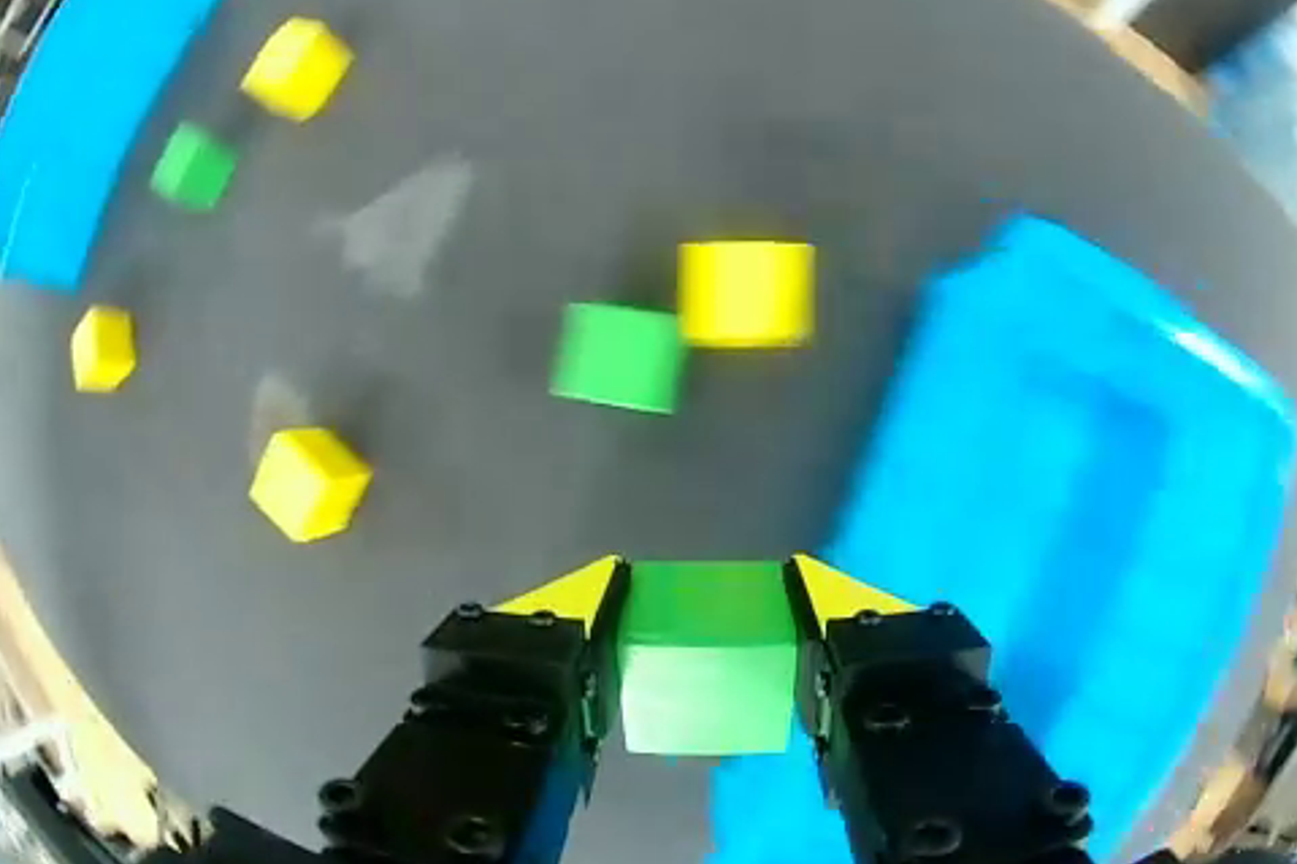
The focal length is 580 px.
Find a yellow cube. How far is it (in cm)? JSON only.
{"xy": [743, 293], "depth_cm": 17.2}
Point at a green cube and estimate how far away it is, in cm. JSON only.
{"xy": [705, 675], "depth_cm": 9.0}
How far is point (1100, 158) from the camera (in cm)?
21.6
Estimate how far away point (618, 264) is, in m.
0.20
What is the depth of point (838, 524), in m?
0.20
